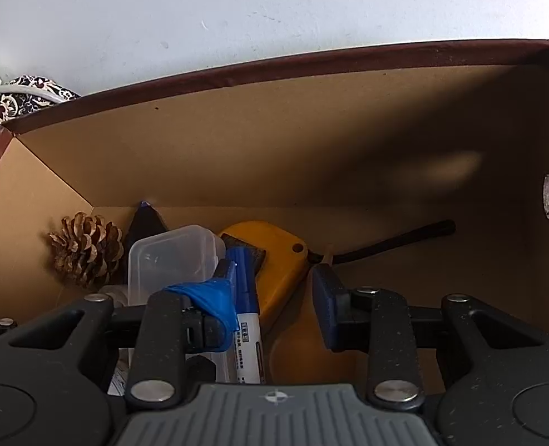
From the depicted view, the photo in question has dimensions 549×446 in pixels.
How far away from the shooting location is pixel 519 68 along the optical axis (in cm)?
13.3

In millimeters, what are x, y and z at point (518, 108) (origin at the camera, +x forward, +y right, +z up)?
(149, 104, 46)

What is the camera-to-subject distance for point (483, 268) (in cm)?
19.6

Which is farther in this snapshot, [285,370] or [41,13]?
[41,13]

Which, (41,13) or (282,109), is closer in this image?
(282,109)

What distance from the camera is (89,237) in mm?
253

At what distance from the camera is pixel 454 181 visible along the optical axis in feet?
0.66

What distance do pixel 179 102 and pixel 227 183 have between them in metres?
0.07

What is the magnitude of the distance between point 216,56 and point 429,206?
0.519 feet

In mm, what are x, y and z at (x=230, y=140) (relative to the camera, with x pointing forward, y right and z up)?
(215, -23, 43)

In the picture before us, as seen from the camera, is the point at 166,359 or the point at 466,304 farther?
the point at 466,304

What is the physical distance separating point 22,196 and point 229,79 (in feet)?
0.60

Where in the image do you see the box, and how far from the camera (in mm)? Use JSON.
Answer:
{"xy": [278, 141], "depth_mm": 207}

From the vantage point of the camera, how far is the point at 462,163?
0.19m

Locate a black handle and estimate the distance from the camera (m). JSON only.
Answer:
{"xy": [392, 241], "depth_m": 0.220}

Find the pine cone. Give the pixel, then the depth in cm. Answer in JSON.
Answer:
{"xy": [85, 252], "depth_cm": 25.4}

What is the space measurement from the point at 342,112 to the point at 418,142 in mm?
39

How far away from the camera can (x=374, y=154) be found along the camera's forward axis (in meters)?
0.20

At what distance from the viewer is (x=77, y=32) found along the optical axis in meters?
0.25

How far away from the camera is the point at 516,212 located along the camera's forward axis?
199 mm
